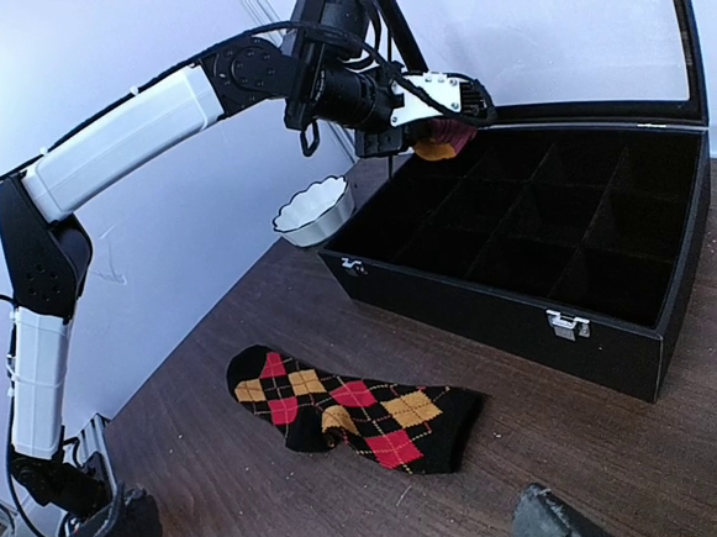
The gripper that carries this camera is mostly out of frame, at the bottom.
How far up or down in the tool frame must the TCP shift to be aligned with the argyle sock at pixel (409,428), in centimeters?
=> 14 centimeters down
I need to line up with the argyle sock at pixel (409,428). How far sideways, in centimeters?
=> 6 centimeters right
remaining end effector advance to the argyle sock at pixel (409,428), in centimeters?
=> 19 centimeters
